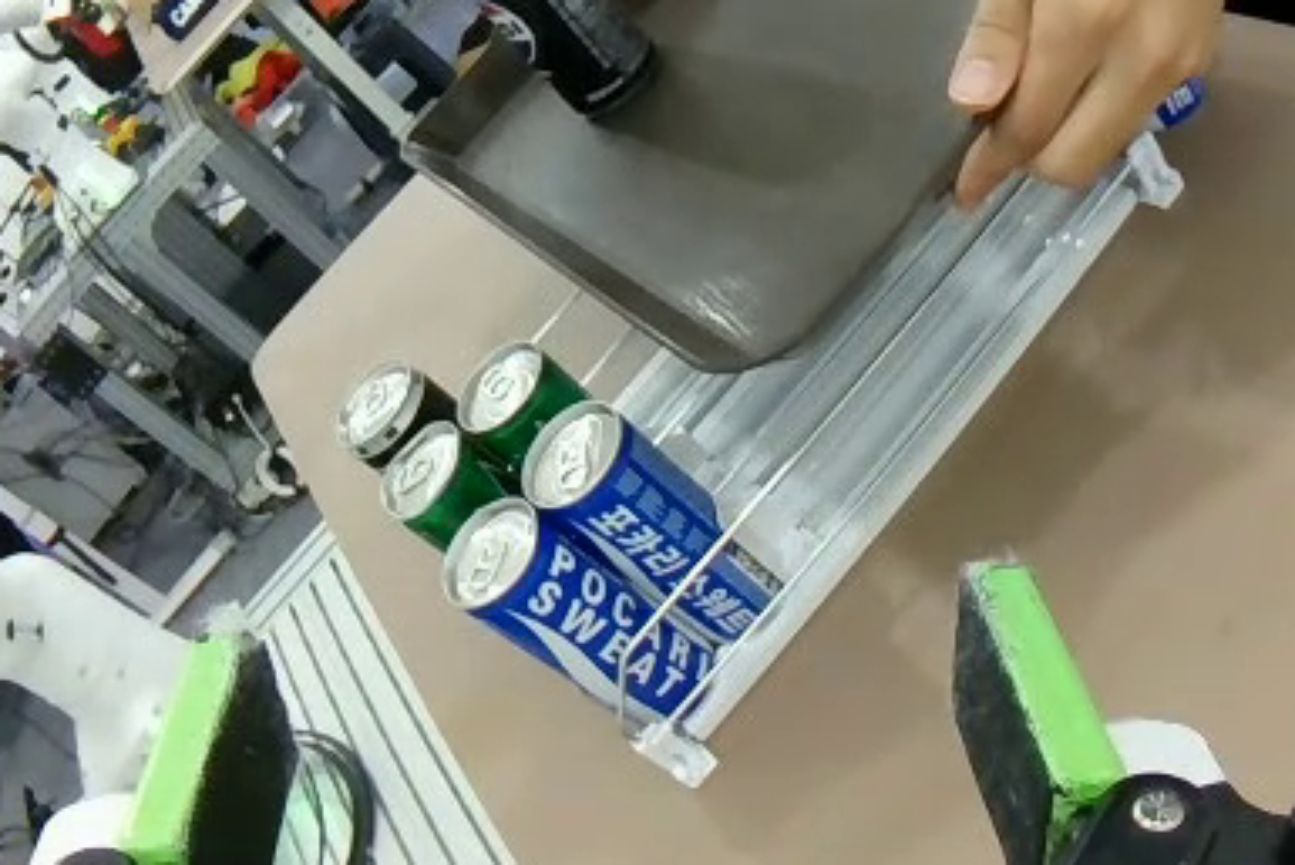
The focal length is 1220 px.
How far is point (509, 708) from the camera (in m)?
0.64
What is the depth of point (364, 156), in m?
3.66
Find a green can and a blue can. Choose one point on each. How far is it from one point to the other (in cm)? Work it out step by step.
Green can: pixel (519, 385), depth ≈ 56.0 cm
Blue can: pixel (519, 577), depth ≈ 48.0 cm
Difference in the image plane ≈ 7.3 cm
Depth difference = 56.0 − 48.0 = 8.0 cm
Distance = √(difference in the image plane² + depth difference²) = √(7.3² + 8.0²) = 10.8 cm
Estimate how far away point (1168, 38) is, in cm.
40.0
